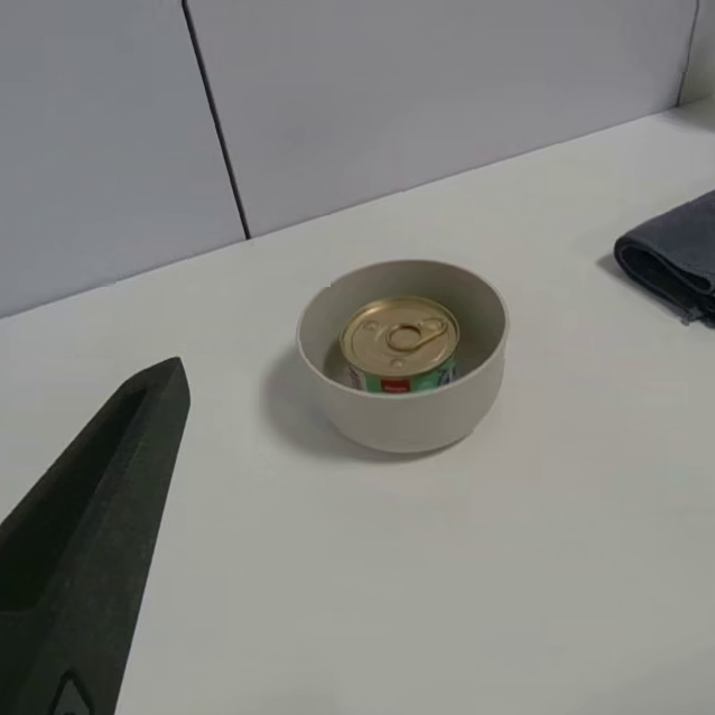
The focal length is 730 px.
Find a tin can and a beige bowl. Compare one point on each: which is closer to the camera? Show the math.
Tin can: pixel (399, 334), depth ≈ 42.8 cm
Beige bowl: pixel (415, 421), depth ≈ 37.5 cm
Compare the depths: 37.5 < 42.8
Answer: beige bowl
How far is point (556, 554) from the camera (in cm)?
35.7
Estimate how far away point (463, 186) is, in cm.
60.9
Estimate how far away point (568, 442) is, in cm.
40.5
